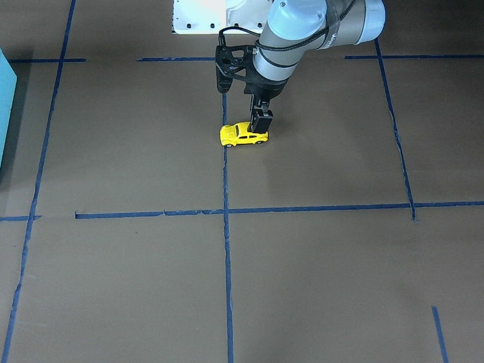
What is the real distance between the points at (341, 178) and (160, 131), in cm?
42.1
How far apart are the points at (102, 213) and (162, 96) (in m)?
0.305
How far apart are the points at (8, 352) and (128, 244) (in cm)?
27.1
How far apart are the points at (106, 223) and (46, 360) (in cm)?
26.0
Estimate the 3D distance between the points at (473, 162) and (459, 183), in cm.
7.0
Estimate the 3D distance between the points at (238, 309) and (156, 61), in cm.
61.5
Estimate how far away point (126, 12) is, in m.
1.043
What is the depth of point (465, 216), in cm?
85.0
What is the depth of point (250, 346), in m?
0.730
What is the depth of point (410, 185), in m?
0.879
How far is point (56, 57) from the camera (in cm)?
97.3
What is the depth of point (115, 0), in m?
1.061
